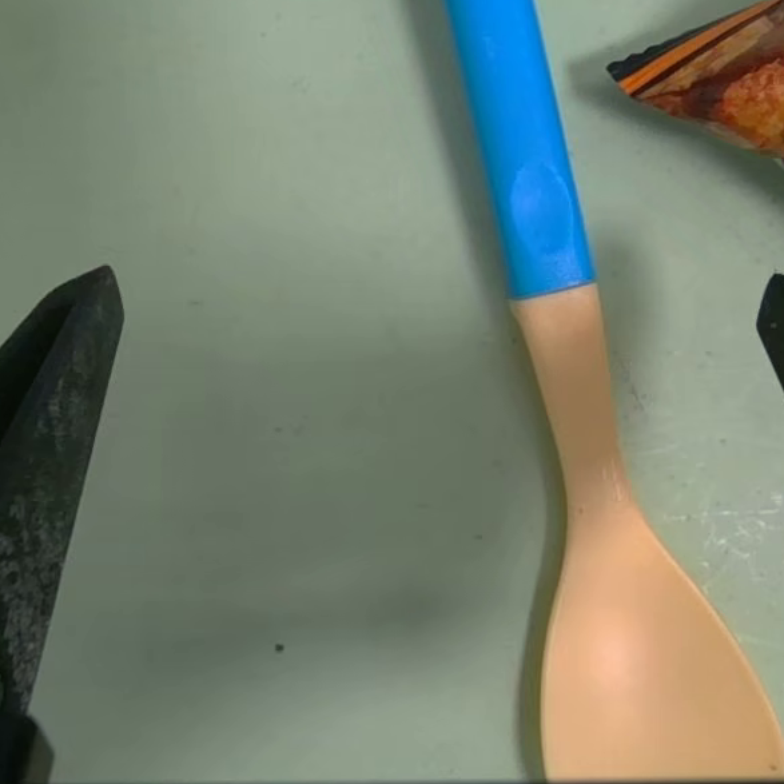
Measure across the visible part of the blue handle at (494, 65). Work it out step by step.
True size ≈ 1.4 cm
Edges: (462, 73), (544, 54)
Size in pixels = √((544 − 462)² + (73 − 54)²) = 84 px
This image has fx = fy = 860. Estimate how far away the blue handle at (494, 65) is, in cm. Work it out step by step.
Depth = focal length × true size ÷ size in pixels = 860 × 1.4 ÷ 84 = 14.3 cm
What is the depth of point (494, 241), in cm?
15.6
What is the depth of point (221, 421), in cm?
15.7
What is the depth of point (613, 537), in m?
0.150
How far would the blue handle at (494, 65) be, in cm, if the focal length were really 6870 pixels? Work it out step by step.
Depth = focal length × true size ÷ size in pixels = 6870 × 1.4 ÷ 84 = 114.5 cm
